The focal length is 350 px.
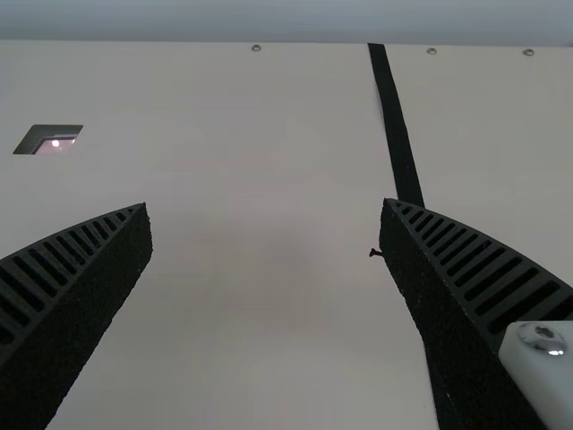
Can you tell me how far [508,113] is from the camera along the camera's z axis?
0.425m

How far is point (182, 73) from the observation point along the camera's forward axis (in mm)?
480

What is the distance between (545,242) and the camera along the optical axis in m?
0.316

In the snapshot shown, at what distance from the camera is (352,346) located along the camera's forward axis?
26.1cm

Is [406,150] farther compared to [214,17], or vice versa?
[214,17]

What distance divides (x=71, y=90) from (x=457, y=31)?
0.570m

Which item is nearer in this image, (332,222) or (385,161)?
(332,222)

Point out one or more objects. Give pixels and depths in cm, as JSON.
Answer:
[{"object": "black strip", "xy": [394, 121], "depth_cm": 41.6}]

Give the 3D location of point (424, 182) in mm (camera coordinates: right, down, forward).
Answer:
(141, -33, 358)

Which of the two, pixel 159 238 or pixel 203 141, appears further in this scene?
pixel 203 141

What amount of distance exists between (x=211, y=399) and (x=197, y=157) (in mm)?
241

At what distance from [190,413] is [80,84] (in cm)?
43.8

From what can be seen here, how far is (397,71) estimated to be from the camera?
1.576 ft

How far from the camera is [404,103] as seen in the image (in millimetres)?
436

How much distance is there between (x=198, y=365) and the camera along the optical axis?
253mm

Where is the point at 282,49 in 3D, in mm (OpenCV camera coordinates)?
(-7, -243, 515)

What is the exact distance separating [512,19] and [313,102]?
35.7 cm

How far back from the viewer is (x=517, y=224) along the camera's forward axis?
1.073 ft
